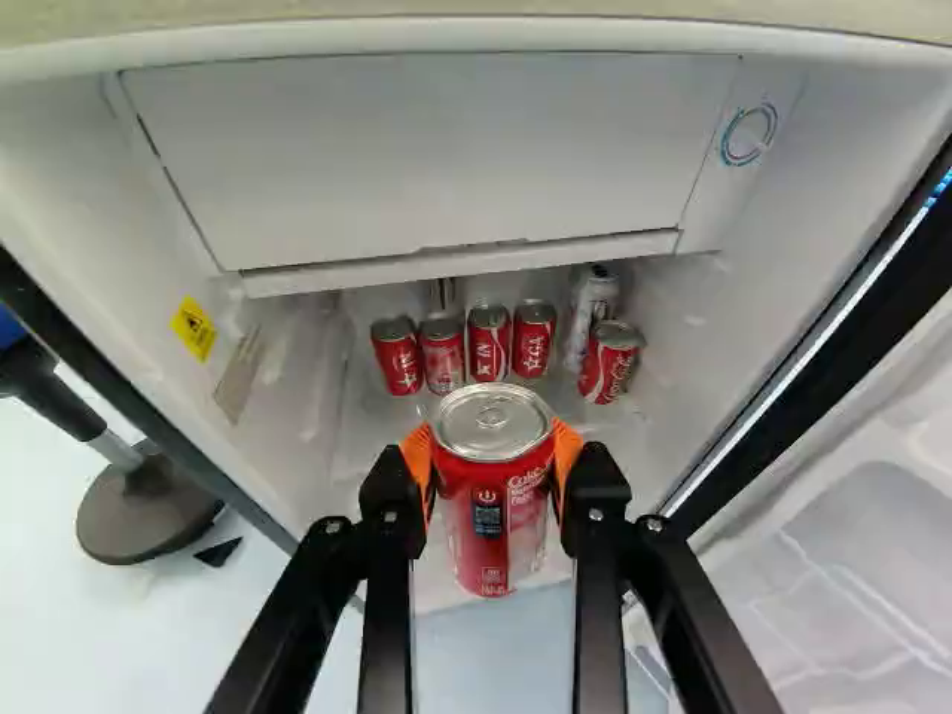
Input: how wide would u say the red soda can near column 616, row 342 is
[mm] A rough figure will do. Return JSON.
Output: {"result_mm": 60}
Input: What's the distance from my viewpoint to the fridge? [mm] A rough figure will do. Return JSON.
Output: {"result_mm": 198}
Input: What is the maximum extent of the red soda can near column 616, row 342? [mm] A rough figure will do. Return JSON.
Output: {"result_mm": 106}
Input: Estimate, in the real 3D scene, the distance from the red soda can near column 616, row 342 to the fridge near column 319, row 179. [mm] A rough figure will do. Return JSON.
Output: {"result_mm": 340}
